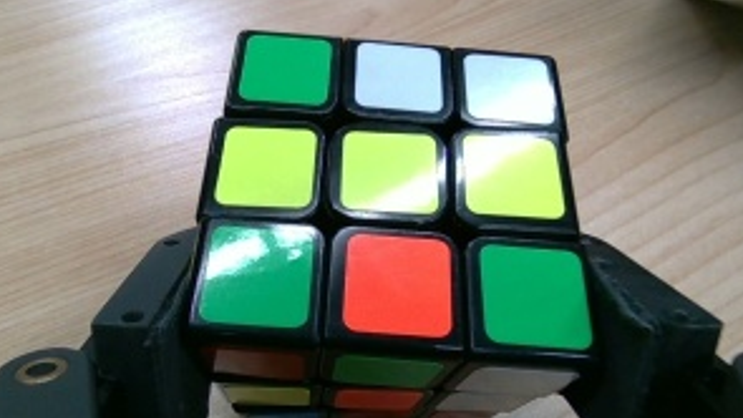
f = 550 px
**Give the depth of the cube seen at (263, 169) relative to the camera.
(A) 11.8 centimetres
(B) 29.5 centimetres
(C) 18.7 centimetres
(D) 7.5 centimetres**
(D) 7.5 centimetres

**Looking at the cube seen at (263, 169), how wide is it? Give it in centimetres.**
1.6 centimetres

